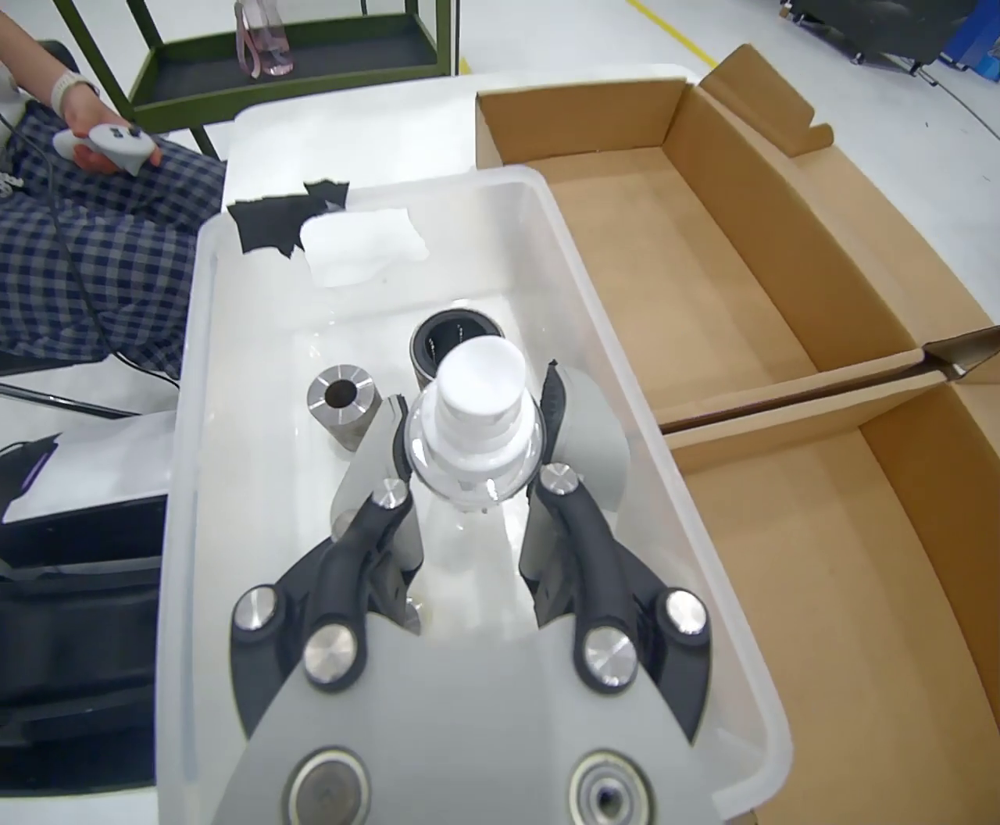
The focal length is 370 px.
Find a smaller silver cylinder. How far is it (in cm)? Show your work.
Location: (341, 399)
Edge pixels: (323, 426), (371, 378)
Span in the image = √((371 - 323)² + (426 - 378)²) = 68 px
Real span ≈ 3.7 cm
Distance from the camera = focal length × real span / span in the image = 370 × 3.7 / 68 = 20.1 cm
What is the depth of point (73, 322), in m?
0.402
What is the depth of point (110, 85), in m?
0.590
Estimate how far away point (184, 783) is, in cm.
10.1
